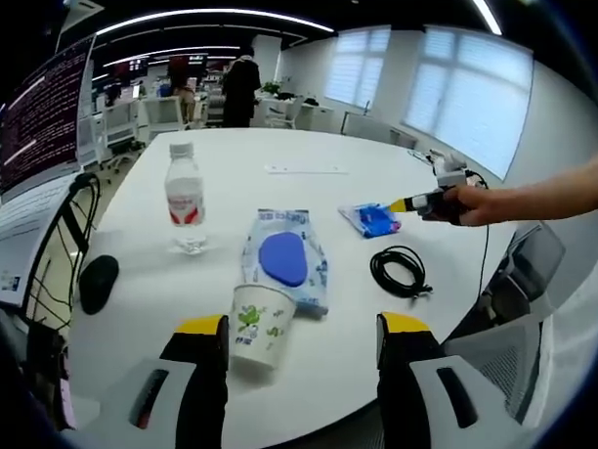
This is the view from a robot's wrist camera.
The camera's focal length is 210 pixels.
Of the wipes pack at (x=282, y=262) and the surface at (x=266, y=69), which is a longer way from the camera?
=> the surface at (x=266, y=69)
Locate a blue packet and estimate the distance from the camera (cm).
=> (x=371, y=220), 43.2 centimetres
What's the depth to the table at (x=307, y=155) (cm)?
=> approx. 76.5 centimetres
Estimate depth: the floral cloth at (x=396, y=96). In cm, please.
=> floral cloth not found
Estimate the distance from the camera to the paper cup. In cm, please.
=> approx. 17.6 centimetres
